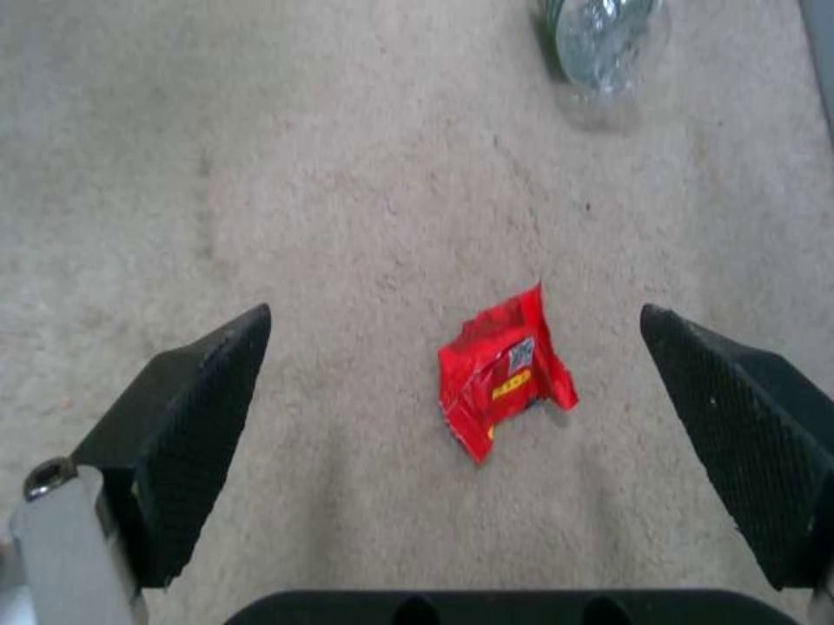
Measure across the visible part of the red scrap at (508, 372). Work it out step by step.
Actual span ≈ 5.7 cm
Edge pixels: (442, 408), (554, 349)
Apparent span = sqrt((554 - 442)^2 + (408 - 349)^2) = 127 px
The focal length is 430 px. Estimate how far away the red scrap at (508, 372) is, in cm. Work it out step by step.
Distance from the camera = focal length * actual span / apparent span = 430 * 5.7 / 127 = 19.3 cm
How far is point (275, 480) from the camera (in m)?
0.169
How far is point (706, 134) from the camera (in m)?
0.301
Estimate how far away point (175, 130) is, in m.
0.209
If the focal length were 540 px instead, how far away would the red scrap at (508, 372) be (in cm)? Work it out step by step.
Distance from the camera = focal length * actual span / apparent span = 540 * 5.7 / 127 = 24.2 cm
